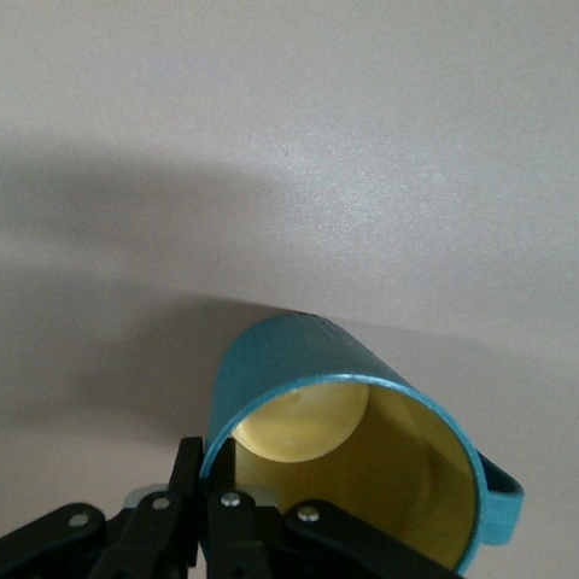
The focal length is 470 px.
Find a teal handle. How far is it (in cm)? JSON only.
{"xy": [503, 503], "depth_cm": 14.6}
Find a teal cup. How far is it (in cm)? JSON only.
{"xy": [326, 425], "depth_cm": 21.6}
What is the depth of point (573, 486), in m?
0.238
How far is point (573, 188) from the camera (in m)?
0.207
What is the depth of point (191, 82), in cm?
19.7
